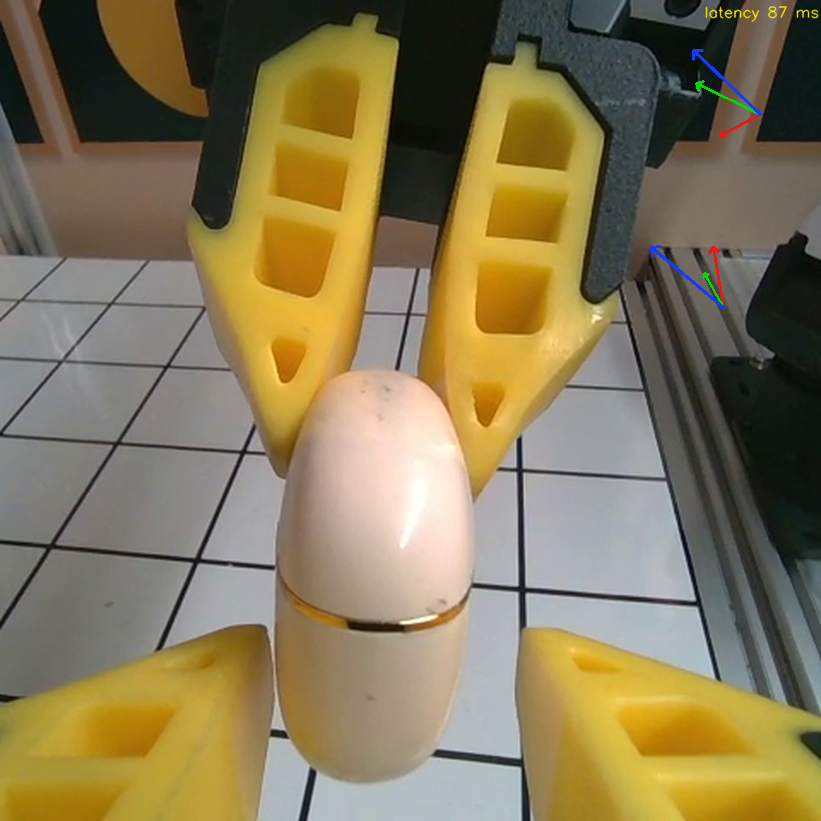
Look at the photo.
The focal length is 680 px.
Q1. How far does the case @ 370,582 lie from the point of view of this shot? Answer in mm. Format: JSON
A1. {"result_mm": 69}

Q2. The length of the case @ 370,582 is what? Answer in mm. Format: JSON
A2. {"result_mm": 52}

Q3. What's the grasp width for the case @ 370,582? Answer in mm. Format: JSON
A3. {"result_mm": 22}

